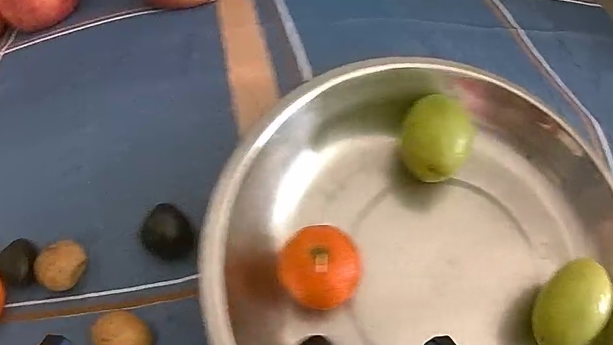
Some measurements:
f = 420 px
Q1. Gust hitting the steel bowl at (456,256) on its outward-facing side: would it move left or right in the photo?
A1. left

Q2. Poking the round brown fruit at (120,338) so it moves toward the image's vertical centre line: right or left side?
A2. left

